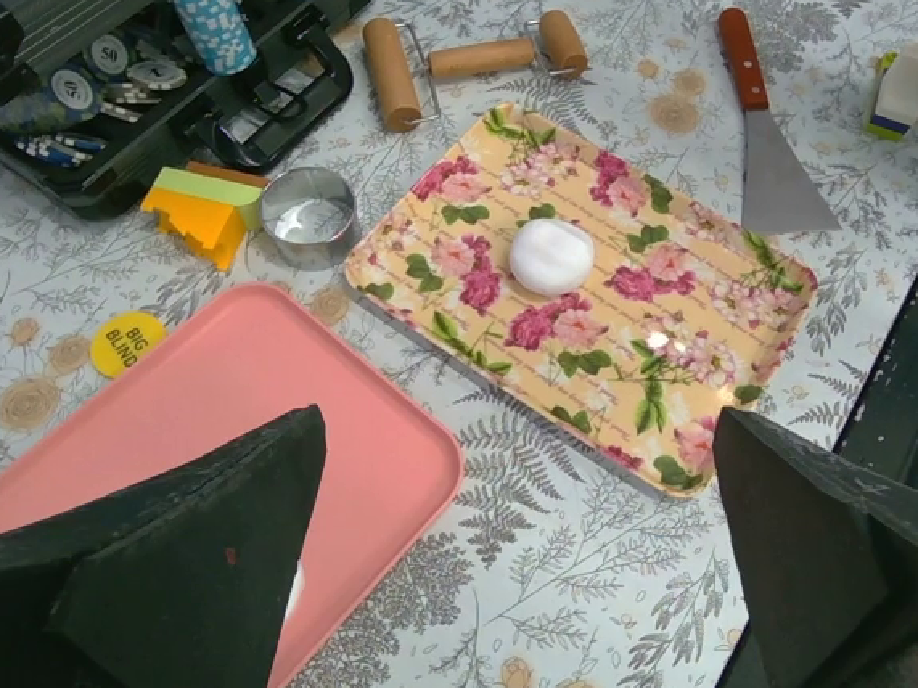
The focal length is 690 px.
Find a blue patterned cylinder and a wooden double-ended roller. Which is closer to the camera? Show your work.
Blue patterned cylinder: at (211, 20), depth ≈ 48.1 cm
Wooden double-ended roller: at (393, 74), depth ≈ 56.2 cm
Compare the depths: 48.1 < 56.2
Answer: blue patterned cylinder
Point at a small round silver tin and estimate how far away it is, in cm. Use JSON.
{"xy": [309, 212], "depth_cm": 53.2}
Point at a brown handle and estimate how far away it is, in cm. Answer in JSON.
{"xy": [746, 66], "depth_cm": 61.0}
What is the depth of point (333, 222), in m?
0.53
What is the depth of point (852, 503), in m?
0.09
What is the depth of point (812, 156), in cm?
58.5
